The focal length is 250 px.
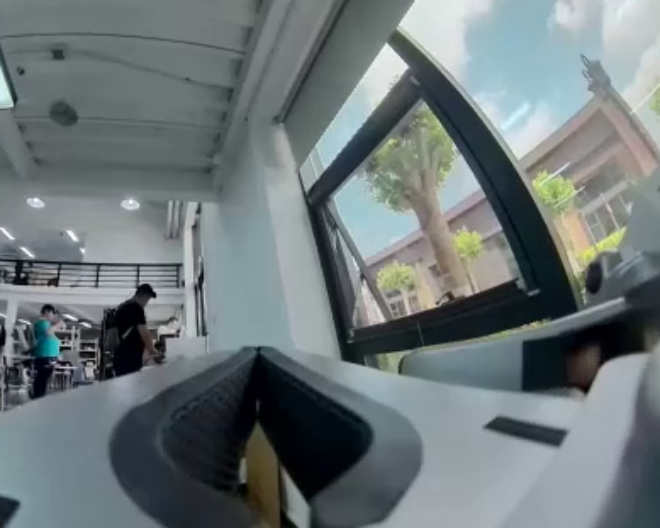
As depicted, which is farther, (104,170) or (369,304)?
(104,170)

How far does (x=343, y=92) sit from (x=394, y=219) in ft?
2.11

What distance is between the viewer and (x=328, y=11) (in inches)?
38.45

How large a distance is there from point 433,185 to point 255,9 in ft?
4.67

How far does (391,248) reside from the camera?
48.09 inches

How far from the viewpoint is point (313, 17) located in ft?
3.29

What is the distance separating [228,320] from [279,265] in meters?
1.21

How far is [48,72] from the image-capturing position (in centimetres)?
70.1

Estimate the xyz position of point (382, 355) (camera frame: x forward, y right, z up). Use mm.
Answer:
(1310, 270, -454)

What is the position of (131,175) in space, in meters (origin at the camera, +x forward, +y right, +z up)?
(1.828, -1.838, 0.808)

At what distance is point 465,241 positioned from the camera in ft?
2.92

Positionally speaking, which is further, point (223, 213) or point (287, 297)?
point (223, 213)

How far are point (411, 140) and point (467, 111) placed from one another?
33.1cm

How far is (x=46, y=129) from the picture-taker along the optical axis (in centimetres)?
104.6

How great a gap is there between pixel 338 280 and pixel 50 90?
2342 mm

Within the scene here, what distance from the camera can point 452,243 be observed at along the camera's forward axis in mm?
951

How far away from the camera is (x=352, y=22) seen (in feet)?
3.08

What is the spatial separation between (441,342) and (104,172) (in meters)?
2.80

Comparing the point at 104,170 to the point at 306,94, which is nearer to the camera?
the point at 306,94

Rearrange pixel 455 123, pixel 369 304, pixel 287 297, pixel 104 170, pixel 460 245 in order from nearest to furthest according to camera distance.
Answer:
pixel 455 123 < pixel 460 245 < pixel 287 297 < pixel 369 304 < pixel 104 170

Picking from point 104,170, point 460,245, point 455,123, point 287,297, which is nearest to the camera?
point 455,123

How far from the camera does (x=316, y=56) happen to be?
120.2 centimetres

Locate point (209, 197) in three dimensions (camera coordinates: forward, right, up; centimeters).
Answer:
(228.8, -118.0, 65.1)
